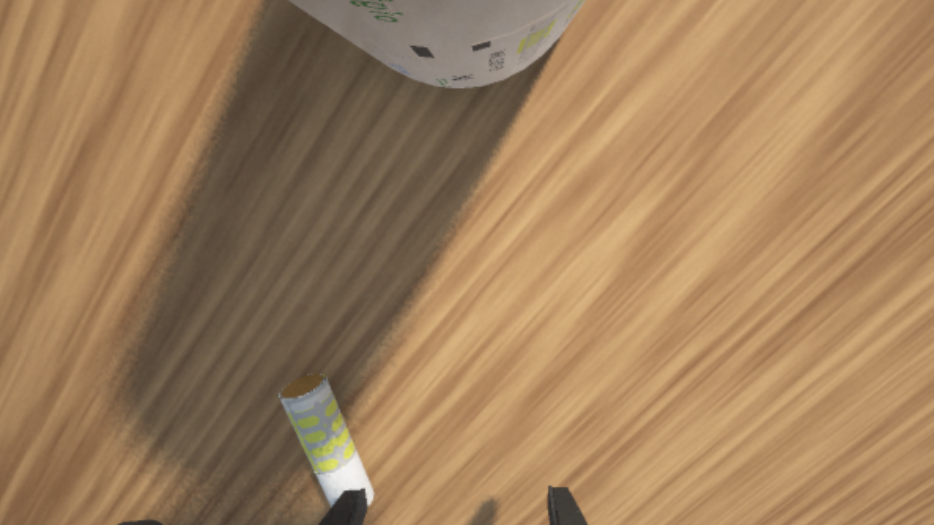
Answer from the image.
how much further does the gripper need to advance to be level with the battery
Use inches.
Roughly 0.7 in ahead of the tips.
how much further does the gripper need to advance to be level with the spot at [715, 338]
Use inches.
Roughly 1.2 in ahead of the tips.
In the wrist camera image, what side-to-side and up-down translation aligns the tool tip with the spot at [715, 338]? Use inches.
3.3 in right and 1.3 in up, then it's aligned.
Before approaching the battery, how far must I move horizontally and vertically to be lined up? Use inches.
It needs 1.7 in left and 0.3 in up.
